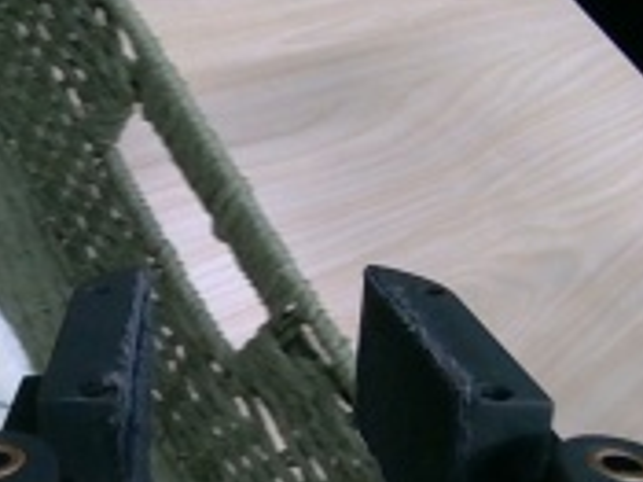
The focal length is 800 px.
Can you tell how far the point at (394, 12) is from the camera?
53.8 centimetres, roughly.
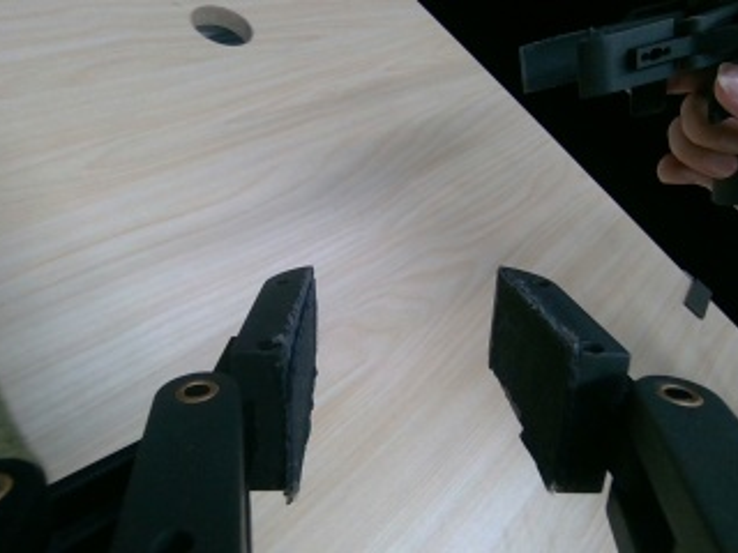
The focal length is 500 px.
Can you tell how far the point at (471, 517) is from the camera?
27.9 centimetres, roughly.
